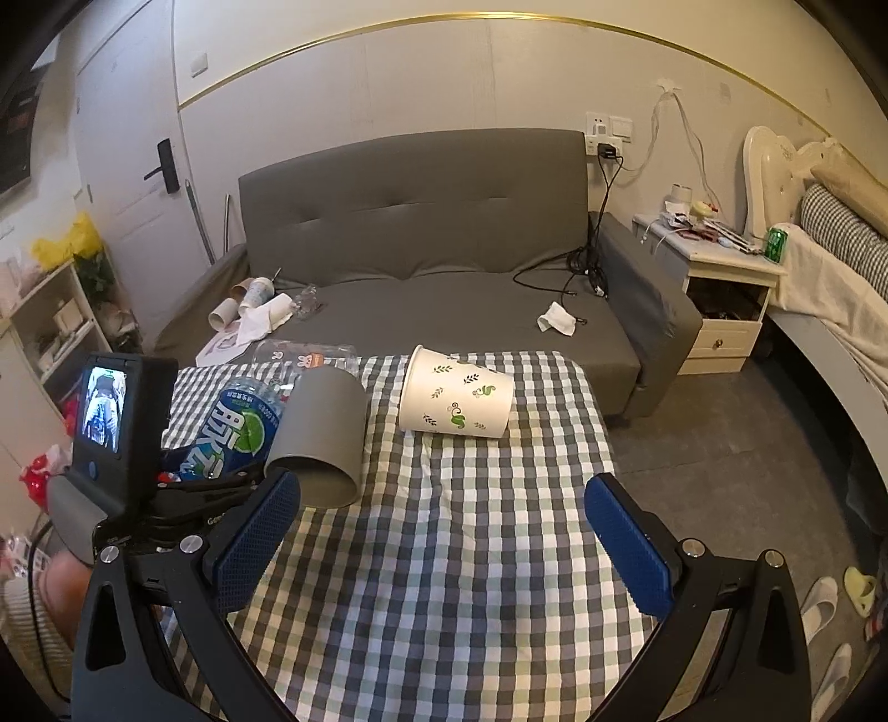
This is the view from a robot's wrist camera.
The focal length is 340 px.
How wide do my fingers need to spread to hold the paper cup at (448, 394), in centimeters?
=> 5.7
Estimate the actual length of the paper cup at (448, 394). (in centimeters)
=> 8.2
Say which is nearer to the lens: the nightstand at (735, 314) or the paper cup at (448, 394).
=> paper cup
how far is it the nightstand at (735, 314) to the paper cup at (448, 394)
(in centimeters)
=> 126.6
